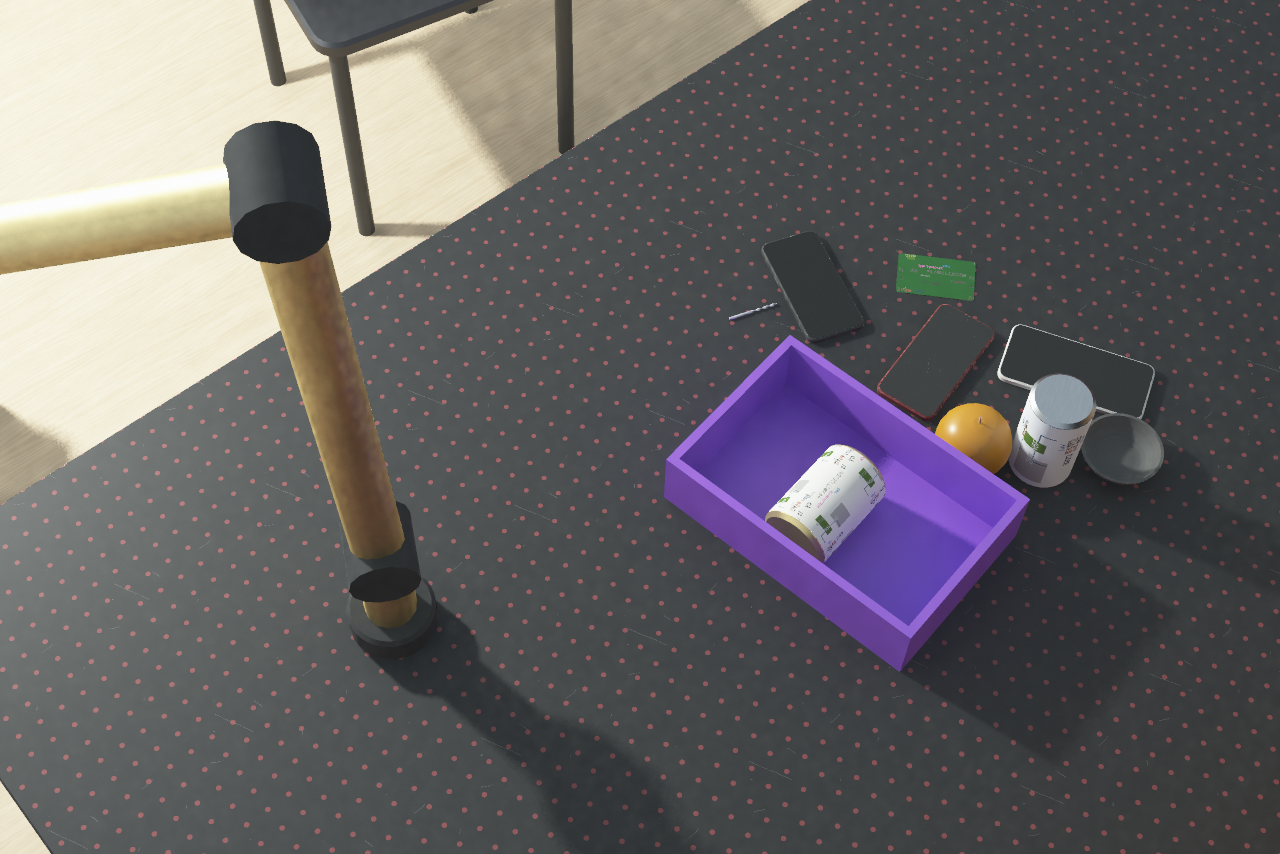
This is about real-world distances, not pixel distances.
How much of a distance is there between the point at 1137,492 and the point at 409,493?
29.57 inches

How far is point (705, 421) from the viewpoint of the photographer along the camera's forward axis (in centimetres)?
189.5

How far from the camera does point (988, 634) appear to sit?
1.86 m

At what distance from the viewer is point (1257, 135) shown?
7.248 ft

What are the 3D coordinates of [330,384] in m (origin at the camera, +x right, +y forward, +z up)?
(-0.238, 1.447, 0.033)

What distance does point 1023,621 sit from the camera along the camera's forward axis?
186.6 cm

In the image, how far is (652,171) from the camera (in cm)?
216.3

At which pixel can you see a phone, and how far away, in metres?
(812, 287), 2.069 metres

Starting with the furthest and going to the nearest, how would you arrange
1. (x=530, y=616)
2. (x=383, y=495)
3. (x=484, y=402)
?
(x=484, y=402) → (x=530, y=616) → (x=383, y=495)

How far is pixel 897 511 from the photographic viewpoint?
192.7 centimetres

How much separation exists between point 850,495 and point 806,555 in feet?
0.28

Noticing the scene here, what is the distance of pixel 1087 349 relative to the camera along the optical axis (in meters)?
2.03

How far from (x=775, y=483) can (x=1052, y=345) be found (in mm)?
351

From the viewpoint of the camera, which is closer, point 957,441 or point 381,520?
point 381,520

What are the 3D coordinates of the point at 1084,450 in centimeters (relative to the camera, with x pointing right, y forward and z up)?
(45.9, 194.5, -2.4)

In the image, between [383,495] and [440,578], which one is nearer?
[383,495]

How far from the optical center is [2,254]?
135.4cm

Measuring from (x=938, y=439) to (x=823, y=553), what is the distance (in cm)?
17.0
